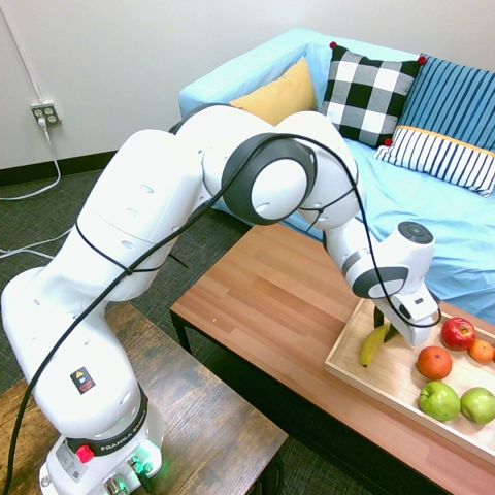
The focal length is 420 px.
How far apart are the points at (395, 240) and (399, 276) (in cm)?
6.8
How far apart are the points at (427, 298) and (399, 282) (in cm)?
12.1
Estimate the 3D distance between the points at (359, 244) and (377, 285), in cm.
8.9
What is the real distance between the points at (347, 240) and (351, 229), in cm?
20.1
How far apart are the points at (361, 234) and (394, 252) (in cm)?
8.1
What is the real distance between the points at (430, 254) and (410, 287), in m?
0.087
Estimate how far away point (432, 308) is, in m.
0.842
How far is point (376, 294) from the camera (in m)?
0.781
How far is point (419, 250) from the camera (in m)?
0.767
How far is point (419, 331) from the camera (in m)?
0.854
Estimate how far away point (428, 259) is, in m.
0.792
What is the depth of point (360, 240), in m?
0.813
